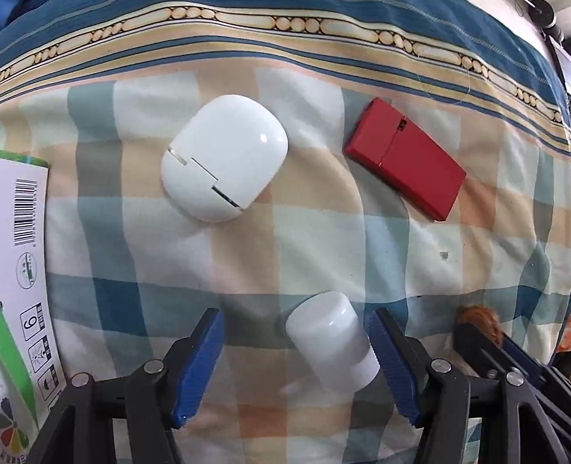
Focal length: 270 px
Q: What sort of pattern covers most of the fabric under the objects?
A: It has a check pattern of blue, cream and tan squares.
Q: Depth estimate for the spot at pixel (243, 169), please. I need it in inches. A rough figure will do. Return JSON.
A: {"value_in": 4}
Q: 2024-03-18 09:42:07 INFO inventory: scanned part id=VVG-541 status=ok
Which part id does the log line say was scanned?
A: VVG-541
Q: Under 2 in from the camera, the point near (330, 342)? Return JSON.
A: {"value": false}
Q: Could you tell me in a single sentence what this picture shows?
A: A black gripper reaches over a checked cloth on which several small objects lie, including two white items, a dark red block-like item and a box with a barcode at the left edge.
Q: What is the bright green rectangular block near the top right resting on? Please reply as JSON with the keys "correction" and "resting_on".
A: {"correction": "The rectangular block near the top right is dark red, not bright green.", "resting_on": "a patterned cloth"}
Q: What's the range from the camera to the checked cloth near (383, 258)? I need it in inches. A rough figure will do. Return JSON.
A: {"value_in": 5}
